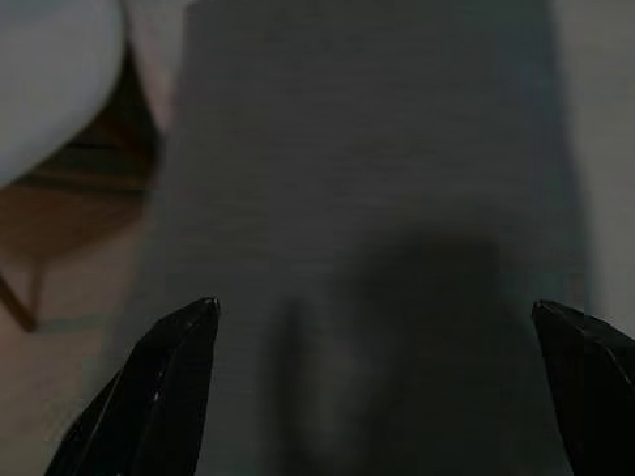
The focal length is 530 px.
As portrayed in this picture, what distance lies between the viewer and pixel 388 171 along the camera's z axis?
243 millimetres

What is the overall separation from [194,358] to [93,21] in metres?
0.535

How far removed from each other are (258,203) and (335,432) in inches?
4.30

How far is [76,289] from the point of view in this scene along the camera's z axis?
2.901 feet

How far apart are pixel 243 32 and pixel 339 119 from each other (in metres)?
0.116

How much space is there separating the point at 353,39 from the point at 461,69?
61 mm

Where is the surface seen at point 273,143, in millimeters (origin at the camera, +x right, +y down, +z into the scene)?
(-22, -47, 265)

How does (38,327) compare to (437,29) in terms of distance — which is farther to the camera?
(38,327)

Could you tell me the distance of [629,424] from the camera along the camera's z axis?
0.076m

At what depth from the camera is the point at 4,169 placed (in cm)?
51.7

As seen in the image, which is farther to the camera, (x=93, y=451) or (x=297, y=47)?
(x=297, y=47)

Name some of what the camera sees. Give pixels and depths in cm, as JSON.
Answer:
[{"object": "pillow", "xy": [373, 200], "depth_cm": 23.7}]

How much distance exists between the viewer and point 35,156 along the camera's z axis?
52.4 centimetres

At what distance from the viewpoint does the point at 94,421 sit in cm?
7.5

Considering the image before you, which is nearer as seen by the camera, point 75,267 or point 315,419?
point 315,419

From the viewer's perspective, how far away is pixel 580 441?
0.090 meters

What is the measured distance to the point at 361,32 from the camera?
0.955 ft

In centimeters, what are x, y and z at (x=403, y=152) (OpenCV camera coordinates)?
(4.0, -4.0, 24.8)
